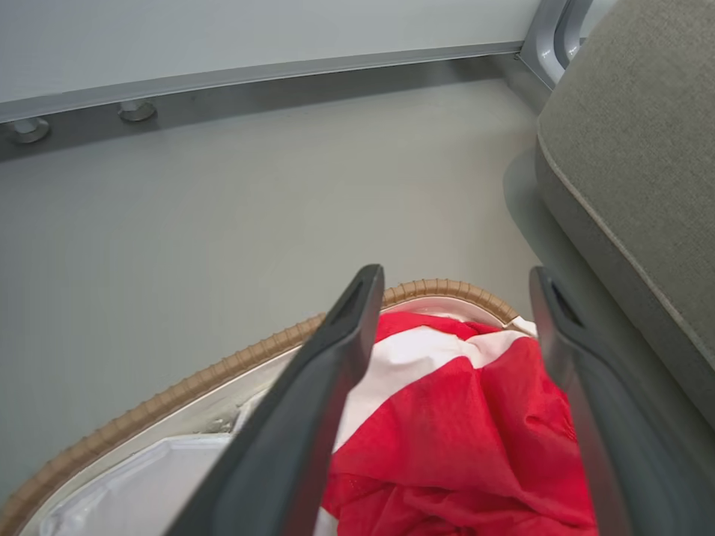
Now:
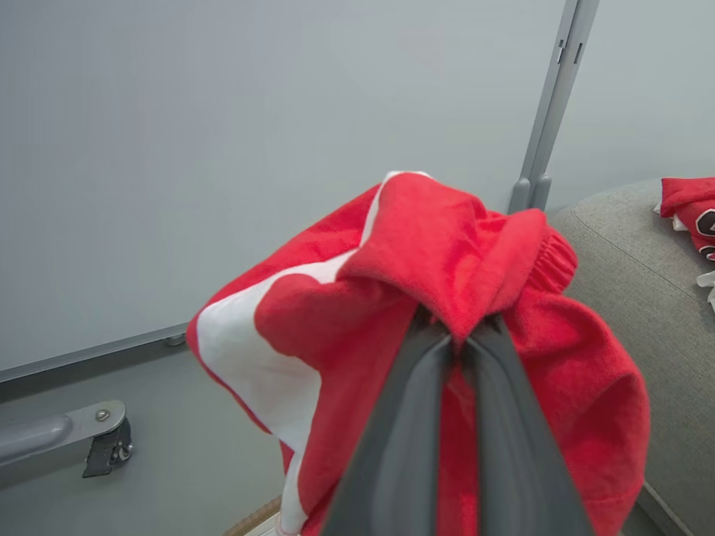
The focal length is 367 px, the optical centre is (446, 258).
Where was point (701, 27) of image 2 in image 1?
out of view
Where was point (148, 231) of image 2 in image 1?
out of view
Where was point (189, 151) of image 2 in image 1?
out of view
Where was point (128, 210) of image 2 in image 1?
out of view
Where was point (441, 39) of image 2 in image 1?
out of view
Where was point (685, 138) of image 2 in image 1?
out of view
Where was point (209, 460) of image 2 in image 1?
[86, 311]
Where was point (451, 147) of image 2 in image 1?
out of view
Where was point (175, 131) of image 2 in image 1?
out of view
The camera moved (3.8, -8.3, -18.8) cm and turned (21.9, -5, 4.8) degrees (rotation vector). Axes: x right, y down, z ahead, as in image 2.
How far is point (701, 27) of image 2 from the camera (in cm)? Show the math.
Same point in image 1: out of view, so can't triangulate
Estimated depth ≈ 79.1 cm
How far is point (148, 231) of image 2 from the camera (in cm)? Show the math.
Same point in image 1: out of view, so can't triangulate
Estimated depth ≈ 44.8 cm
